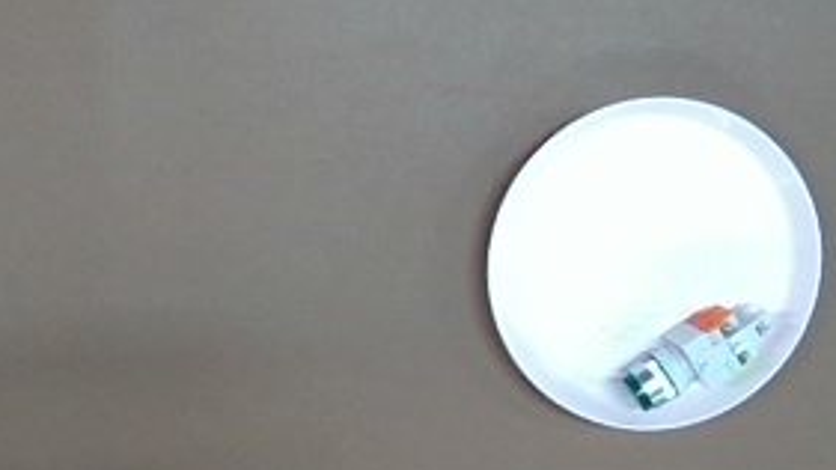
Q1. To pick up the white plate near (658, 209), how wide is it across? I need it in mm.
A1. approx. 184 mm

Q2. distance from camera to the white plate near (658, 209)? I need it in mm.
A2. approx. 640 mm

